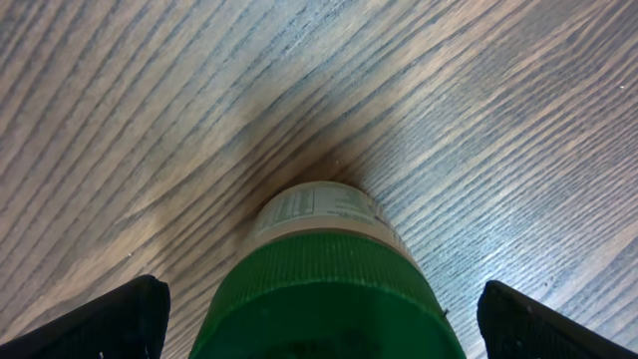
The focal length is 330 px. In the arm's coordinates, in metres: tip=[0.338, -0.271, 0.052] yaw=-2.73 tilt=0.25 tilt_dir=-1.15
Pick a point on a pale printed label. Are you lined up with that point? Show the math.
Pale printed label: at (317, 203)
Spot straight below the gripper: (318, 227)
Error right in the picture ≈ 0.000 m
Error up in the picture ≈ 0.022 m
Picture right, in the arm's axes = (cos(yaw), sin(yaw)) = (cos(-2.73), sin(-2.73)) = (-0.916, -0.400)
Picture up, in the arm's axes = (-sin(yaw), cos(yaw)) = (0.400, -0.916)
Move = error right × picture right + error up × picture up = 0.000 × (-0.916, -0.400) + 0.022 × (0.400, -0.916) = (0.009, -0.020) m
Target = tip + move = (0.338, -0.271) + (0.009, -0.020) = (0.347, -0.291) m
Distance to move = √(0.009² + (-0.020)²) = 0.022 m
Lined up (within 0.02 m)? 0.022 ≥ 0.02, so no
